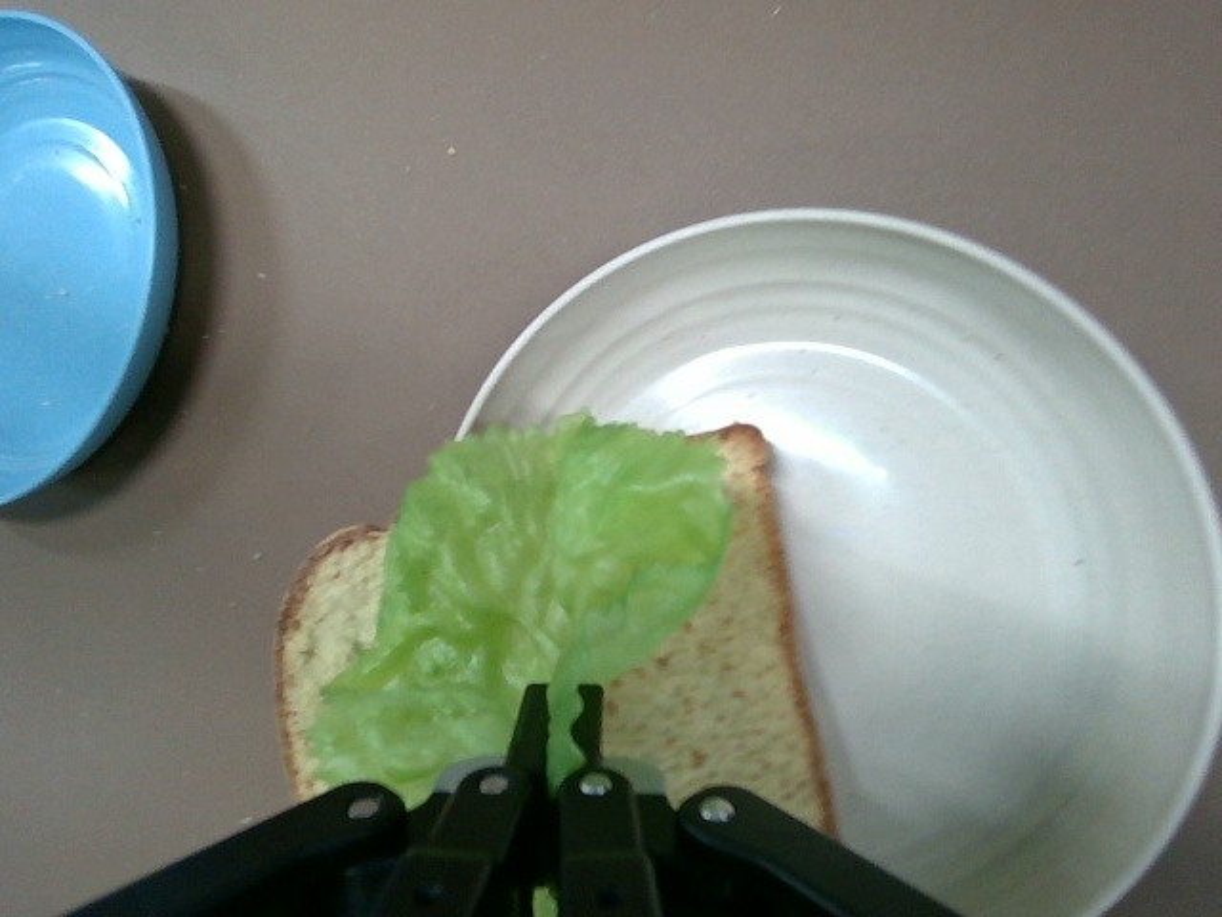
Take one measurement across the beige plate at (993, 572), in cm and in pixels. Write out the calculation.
True span ≈ 18.3 cm
Edge pixels: (651, 241), (1188, 810)
Span in pixels = √((1188 - 651)² + (810 - 241)²) = 782 px
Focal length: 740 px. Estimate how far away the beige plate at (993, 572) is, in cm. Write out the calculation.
Depth = focal length · true span / span in pixels = 740 · 18.3 / 782 = 17.3 cm
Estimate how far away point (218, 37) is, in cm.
29.1
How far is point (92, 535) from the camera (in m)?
0.298
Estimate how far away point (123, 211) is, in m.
0.290
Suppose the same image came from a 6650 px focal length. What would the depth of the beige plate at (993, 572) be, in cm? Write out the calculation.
Depth = focal length · true span / span in pixels = 6650 · 18.3 / 782 = 155.6 cm
